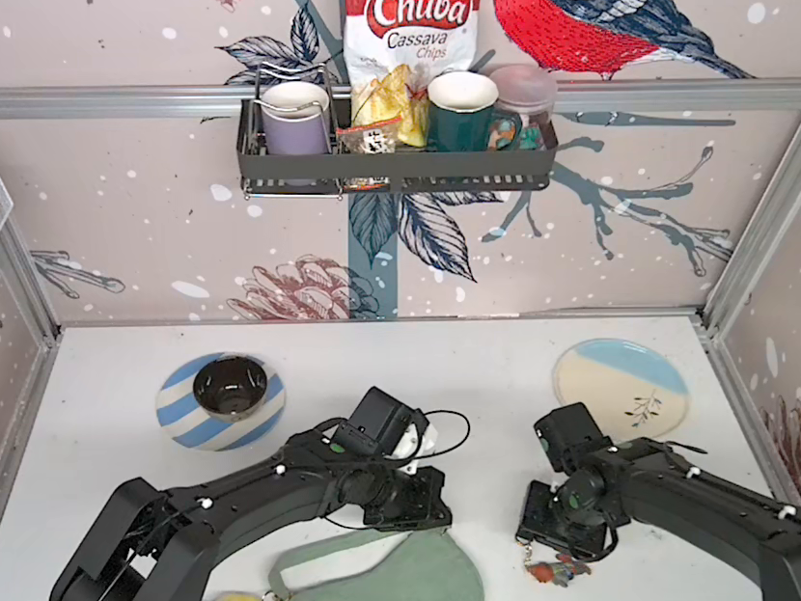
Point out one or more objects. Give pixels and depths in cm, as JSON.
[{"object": "green mug", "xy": [465, 112], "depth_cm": 81.2}, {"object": "yellow snack packet", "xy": [400, 93], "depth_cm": 84.5}, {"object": "red Chuba chips bag", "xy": [415, 3], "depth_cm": 79.6}, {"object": "pink lidded jar", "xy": [526, 93], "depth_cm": 85.9}, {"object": "dark ceramic bowl", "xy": [215, 380], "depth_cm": 107.4}]
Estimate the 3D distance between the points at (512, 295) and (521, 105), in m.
0.446
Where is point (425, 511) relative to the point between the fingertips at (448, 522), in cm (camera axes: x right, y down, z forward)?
-4.1, -3.2, -10.0
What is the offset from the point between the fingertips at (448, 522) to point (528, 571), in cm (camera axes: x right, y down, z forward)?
11.1, 7.2, 3.6
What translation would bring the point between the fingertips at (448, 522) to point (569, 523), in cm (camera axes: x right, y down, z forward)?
12.3, -1.9, -9.7
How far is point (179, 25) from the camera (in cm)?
91.8
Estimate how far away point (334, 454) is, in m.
0.697
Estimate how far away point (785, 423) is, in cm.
109.5
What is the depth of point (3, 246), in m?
1.119
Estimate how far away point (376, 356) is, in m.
1.190
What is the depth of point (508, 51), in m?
0.944
